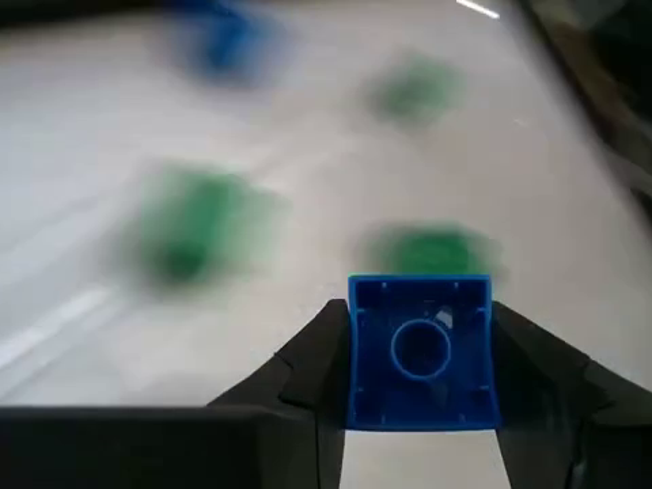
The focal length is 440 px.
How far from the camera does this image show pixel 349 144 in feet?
0.794

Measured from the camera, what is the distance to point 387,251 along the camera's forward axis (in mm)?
229

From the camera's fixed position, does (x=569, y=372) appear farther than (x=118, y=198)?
No

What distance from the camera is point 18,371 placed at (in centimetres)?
13.0

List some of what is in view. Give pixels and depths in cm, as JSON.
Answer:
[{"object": "small blue block", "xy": [420, 352], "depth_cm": 9.2}]

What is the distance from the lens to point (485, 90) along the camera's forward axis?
36.9 cm

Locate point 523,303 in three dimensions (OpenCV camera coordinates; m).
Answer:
(0.133, 0.040, 0.284)

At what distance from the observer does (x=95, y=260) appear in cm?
15.1

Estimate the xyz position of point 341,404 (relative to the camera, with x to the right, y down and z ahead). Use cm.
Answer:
(0.3, 3.0, 8.2)

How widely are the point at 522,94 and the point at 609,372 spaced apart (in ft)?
1.349

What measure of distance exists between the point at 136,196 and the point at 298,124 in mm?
92

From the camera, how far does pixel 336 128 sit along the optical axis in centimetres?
24.1

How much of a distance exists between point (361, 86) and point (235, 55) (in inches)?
3.55

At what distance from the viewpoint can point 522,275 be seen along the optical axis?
0.296m

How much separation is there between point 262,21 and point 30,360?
0.193 meters

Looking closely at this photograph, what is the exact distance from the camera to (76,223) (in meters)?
0.152

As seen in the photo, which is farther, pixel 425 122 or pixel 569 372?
pixel 425 122

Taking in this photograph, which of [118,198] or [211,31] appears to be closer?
[118,198]
